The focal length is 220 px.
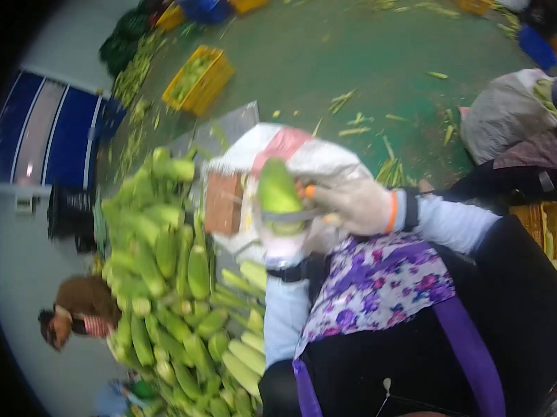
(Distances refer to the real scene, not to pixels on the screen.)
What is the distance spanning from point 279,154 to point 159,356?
0.907 m

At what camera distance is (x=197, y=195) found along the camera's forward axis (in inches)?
29.53

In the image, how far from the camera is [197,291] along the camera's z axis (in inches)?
26.79

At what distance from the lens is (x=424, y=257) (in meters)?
0.215

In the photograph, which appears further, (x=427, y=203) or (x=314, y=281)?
(x=314, y=281)

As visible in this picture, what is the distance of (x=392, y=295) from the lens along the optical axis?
20.3 centimetres

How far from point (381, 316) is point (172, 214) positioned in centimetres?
67.9

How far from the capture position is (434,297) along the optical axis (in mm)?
164

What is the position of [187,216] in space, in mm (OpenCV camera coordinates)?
(-330, 26, 725)

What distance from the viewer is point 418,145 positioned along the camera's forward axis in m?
1.306

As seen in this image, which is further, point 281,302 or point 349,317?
point 281,302

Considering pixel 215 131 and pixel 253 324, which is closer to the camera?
pixel 253 324

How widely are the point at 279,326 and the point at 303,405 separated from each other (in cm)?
19.8

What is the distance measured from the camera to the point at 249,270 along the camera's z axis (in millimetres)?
622

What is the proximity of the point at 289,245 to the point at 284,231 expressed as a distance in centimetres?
2.9

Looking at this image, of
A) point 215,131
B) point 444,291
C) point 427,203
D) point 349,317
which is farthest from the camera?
point 215,131

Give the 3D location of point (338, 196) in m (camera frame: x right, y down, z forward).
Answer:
(0.091, -0.018, 0.316)

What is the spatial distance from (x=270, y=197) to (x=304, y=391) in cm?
30.4

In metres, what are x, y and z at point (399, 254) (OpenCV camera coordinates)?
(0.167, 0.065, 0.261)

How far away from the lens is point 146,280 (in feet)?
2.077

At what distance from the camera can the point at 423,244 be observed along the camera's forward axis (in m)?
0.248

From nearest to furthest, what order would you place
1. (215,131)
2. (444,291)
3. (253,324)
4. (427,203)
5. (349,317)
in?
1. (444,291)
2. (349,317)
3. (427,203)
4. (253,324)
5. (215,131)

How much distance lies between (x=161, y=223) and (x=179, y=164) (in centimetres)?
21.5
